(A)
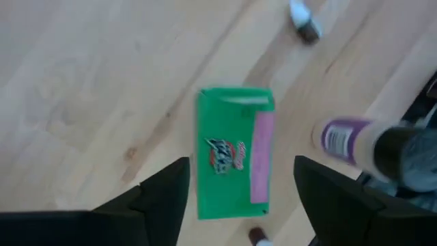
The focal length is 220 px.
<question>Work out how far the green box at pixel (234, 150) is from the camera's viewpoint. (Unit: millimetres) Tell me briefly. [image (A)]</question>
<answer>That's 123 millimeters.</answer>
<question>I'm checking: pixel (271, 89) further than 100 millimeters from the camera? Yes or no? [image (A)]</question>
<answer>Yes.</answer>
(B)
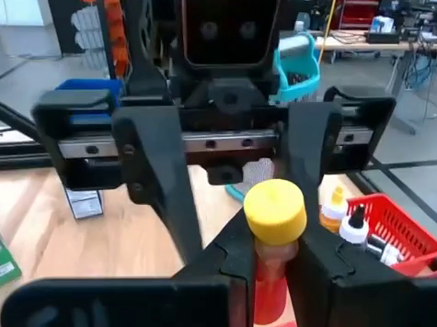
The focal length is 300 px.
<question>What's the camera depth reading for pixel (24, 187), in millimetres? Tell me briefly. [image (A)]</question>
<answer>Estimated at 222 millimeters.</answer>
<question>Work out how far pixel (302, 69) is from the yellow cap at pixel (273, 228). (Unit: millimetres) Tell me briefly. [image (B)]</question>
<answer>It comes to 400 millimeters.</answer>
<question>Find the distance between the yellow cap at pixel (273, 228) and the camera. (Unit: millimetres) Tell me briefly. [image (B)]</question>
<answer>The camera is 76 millimeters from the yellow cap at pixel (273, 228).</answer>
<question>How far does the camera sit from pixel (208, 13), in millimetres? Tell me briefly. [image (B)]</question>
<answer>I'd say 139 millimeters.</answer>
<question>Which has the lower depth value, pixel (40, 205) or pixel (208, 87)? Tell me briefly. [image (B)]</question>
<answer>Looks like pixel (208, 87).</answer>
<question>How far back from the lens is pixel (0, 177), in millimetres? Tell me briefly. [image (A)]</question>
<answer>219 millimeters.</answer>
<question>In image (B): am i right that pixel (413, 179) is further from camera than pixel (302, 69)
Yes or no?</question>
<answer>Yes.</answer>
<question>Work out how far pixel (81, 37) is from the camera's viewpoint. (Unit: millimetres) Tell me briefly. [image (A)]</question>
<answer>215 millimeters.</answer>
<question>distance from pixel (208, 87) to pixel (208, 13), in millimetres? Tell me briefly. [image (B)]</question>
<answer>Roughly 36 millimeters in a straight line.</answer>
